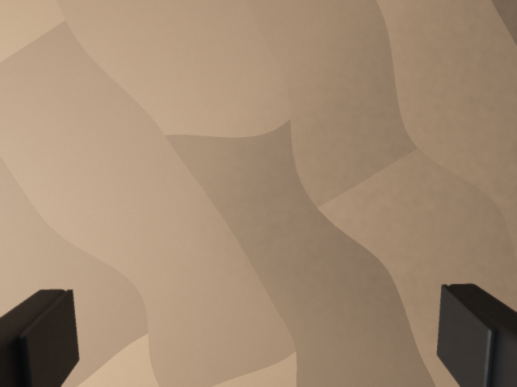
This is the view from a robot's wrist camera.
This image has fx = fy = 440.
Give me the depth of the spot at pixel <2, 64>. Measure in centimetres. 16
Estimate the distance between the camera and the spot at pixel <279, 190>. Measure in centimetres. 18
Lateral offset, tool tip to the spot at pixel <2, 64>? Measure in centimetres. left: 9
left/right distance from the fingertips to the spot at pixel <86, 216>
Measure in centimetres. left: 7
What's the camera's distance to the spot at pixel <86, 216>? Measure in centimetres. 18
